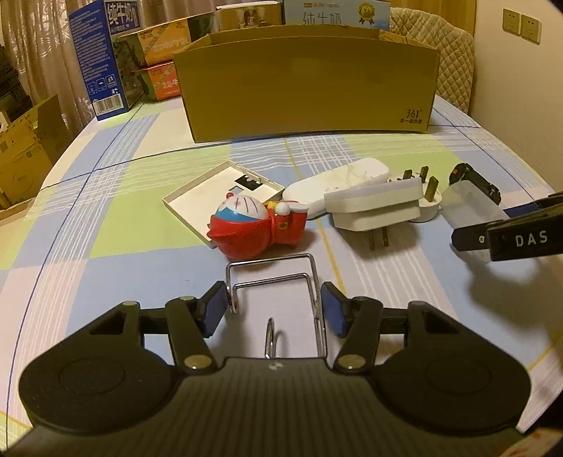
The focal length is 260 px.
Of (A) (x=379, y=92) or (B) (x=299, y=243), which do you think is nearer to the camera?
(B) (x=299, y=243)

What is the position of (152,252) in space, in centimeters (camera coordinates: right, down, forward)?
(-10.5, 2.6, 20.7)

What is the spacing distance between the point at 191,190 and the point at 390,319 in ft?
0.76

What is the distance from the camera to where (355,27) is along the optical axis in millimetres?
376

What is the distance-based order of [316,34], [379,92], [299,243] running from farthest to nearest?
1. [316,34]
2. [379,92]
3. [299,243]

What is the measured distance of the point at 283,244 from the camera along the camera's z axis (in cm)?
20.4

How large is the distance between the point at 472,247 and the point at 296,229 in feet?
0.44

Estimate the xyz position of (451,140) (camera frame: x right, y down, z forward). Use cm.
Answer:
(26.5, -12.5, 31.6)

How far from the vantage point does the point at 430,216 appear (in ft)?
0.67

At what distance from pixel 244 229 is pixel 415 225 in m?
0.15

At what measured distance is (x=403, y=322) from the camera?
0.283 ft

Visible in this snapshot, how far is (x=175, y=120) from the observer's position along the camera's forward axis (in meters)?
0.41

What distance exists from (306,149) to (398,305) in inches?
8.36

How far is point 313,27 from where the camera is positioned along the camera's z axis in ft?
1.25

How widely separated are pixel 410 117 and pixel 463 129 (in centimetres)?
13.8

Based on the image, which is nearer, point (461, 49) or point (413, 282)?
point (413, 282)

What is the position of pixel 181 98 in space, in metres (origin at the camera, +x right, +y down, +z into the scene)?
(-0.199, -0.263, 0.487)

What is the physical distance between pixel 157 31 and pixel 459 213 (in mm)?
556

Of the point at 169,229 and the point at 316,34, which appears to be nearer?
the point at 169,229

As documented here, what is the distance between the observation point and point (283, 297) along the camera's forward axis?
0.565 feet

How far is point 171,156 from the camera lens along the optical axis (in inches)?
12.57

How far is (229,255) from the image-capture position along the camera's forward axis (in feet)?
0.58

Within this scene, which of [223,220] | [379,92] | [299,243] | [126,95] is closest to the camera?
[223,220]
